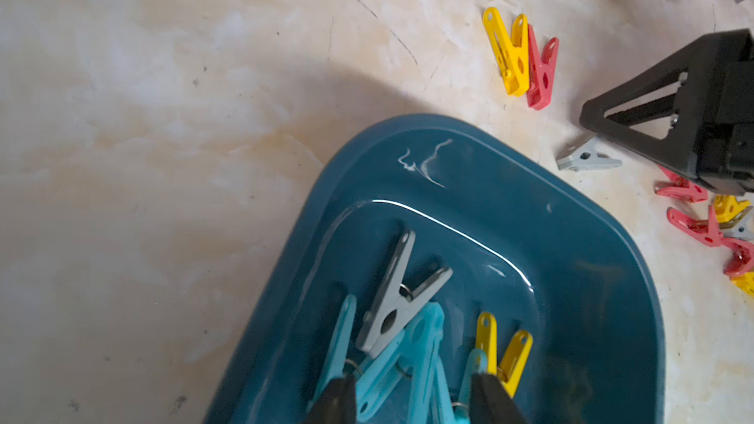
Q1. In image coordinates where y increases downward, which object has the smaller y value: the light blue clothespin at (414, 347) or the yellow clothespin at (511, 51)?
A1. the yellow clothespin

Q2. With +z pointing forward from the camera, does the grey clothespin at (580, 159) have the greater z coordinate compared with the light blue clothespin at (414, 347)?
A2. yes

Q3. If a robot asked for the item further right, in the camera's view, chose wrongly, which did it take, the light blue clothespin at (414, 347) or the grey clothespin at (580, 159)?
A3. the light blue clothespin

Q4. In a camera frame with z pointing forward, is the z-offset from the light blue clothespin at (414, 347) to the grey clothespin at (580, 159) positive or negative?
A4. positive

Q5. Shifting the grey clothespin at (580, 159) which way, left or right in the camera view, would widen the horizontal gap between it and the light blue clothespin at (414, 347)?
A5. right

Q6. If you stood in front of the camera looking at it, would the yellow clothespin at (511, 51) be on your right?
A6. no

